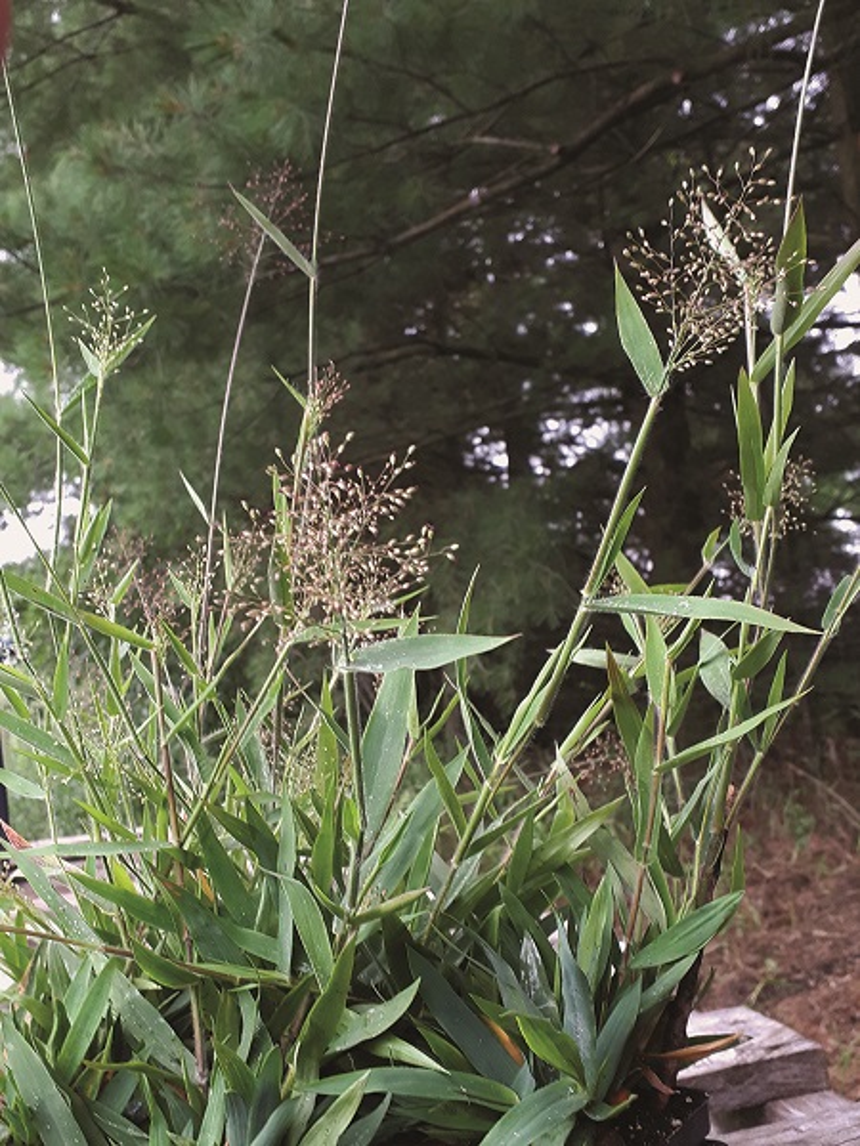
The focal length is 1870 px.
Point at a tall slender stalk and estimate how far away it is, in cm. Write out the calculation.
Position in the image: (559, 661)
Opposite edges: (425, 933), (658, 394)
Size in pixels = sqrt((658 - 425)^2 + (933 - 394)^2) = 587 px
True size: about 24.7 cm
Distance from the camera = focal length * true size / size in pixels = 1870 * 24.7 / 587 = 78.7 cm
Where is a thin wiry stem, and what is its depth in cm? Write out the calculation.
Position in the image: (220, 457)
Opposite edges: (201, 667), (262, 232)
Size in pixels = sqrt((262 - 201)^2 + (667 - 232)^2) = 439 px
True size: about 20.8 cm
Distance from the camera = focal length * true size / size in pixels = 1870 * 20.8 / 439 = 88.6 cm
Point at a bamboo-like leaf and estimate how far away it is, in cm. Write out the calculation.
Position in the image: (694, 610)
Opposite edges: (589, 600), (813, 629)
Size in pixels = sqrt((813 - 589)^2 + (629 - 600)^2) = 226 px
True size: about 9.1 cm
Distance from the camera = focal length * true size / size in pixels = 1870 * 9.1 / 226 = 75.3 cm
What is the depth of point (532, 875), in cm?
86.0
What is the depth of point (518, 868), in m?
0.845
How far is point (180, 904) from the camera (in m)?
0.799
